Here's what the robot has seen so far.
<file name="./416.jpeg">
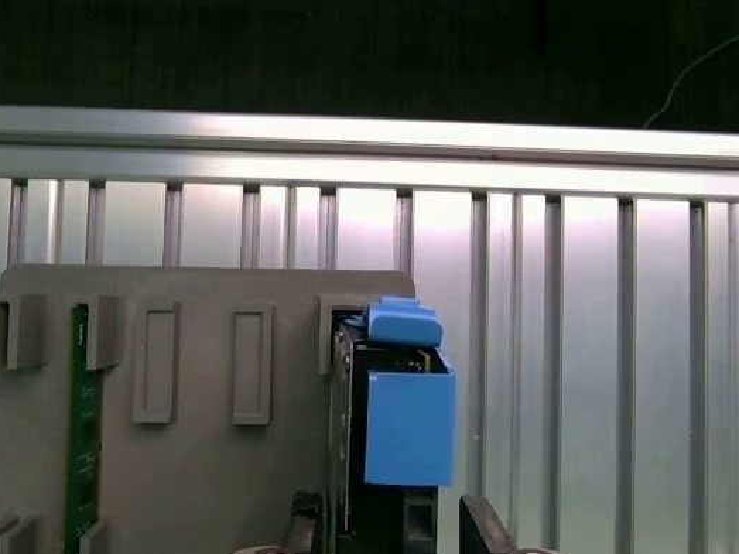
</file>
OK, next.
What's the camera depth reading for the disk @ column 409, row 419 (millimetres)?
I'd estimate 130 millimetres.
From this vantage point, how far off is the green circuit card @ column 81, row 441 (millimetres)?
Roughly 252 millimetres.
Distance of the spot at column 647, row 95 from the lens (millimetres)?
1142 millimetres from the camera.
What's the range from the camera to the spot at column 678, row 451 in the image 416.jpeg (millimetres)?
It's 297 millimetres away.
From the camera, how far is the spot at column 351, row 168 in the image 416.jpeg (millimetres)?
Roughly 291 millimetres from the viewpoint.
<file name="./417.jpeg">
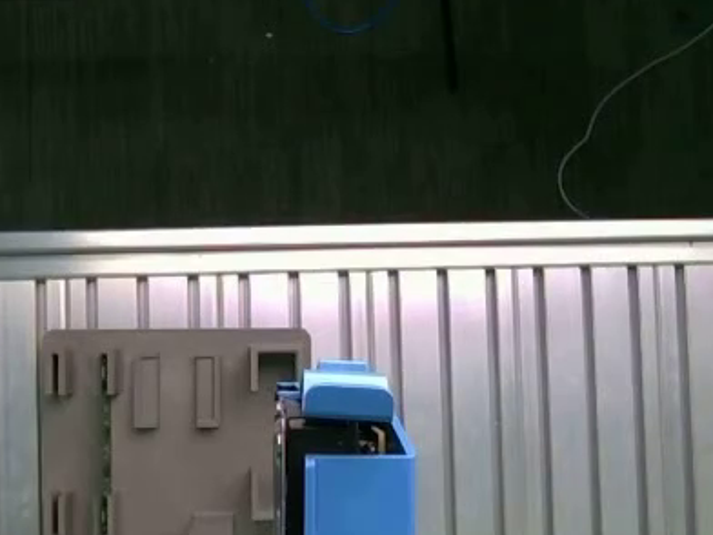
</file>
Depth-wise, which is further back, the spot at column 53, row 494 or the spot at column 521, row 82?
The spot at column 521, row 82 is farther.
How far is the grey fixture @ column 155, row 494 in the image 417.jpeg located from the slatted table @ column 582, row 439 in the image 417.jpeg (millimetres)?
I'd say 344 millimetres.
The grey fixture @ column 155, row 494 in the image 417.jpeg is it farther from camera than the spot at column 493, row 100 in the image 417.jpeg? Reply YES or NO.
NO
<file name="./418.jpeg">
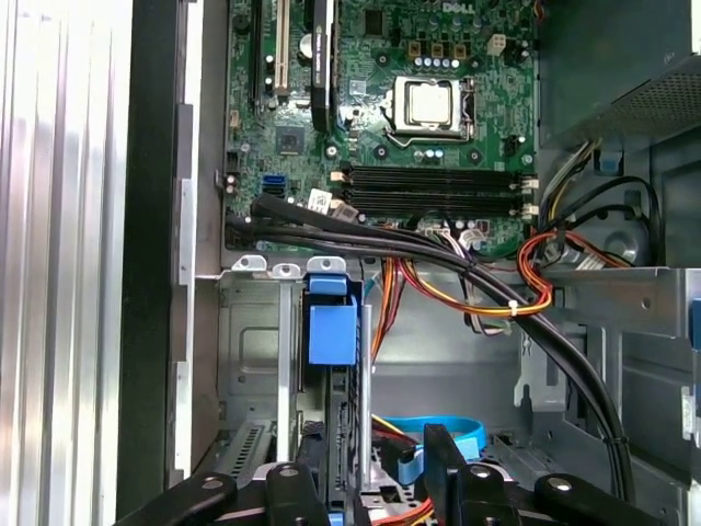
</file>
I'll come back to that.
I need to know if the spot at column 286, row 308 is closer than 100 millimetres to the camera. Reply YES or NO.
NO
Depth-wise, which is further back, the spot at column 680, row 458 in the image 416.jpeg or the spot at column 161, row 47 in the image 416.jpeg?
The farther one is the spot at column 161, row 47 in the image 416.jpeg.
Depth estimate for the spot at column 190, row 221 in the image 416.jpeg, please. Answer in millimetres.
Close to 283 millimetres.
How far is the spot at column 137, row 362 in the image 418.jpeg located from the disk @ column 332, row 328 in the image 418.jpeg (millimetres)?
It comes to 80 millimetres.
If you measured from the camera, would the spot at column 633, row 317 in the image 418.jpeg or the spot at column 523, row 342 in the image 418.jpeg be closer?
The spot at column 633, row 317 in the image 418.jpeg sits closer.
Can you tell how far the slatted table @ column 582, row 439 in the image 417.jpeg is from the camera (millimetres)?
Its depth is about 589 millimetres.
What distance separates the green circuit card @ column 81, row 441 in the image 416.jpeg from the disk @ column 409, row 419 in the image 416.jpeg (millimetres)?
192 millimetres
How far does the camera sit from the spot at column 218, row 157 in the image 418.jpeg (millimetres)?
318 millimetres or so.
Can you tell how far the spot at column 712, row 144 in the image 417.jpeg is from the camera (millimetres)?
The depth is 1554 millimetres.
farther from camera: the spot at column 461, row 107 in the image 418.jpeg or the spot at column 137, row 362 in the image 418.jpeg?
It would be the spot at column 461, row 107 in the image 418.jpeg.
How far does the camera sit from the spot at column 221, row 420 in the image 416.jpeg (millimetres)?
Roughly 273 millimetres from the viewpoint.
